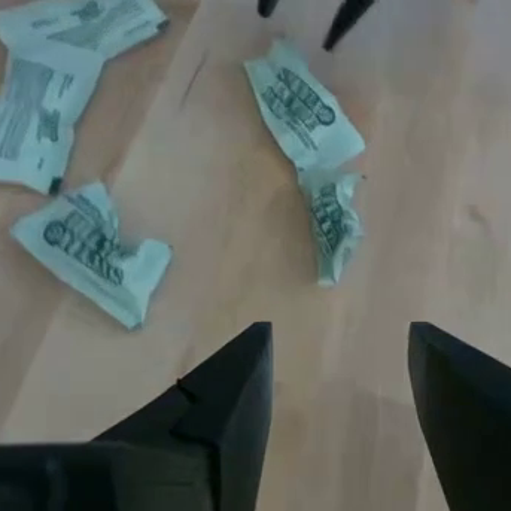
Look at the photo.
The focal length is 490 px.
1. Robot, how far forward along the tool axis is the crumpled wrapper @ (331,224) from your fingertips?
About 8.1 cm.
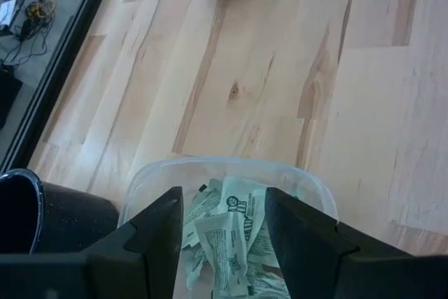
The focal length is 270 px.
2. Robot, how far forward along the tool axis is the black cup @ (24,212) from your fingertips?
About 11.0 cm.
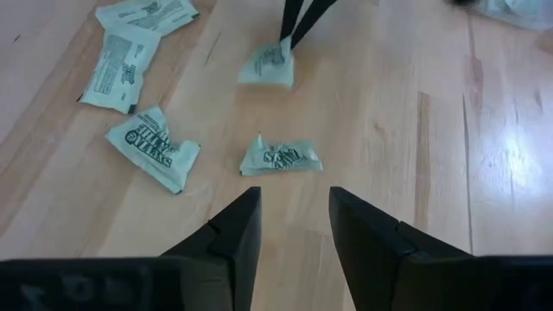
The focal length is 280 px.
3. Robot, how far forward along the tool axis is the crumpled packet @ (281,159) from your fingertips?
About 7.0 cm.
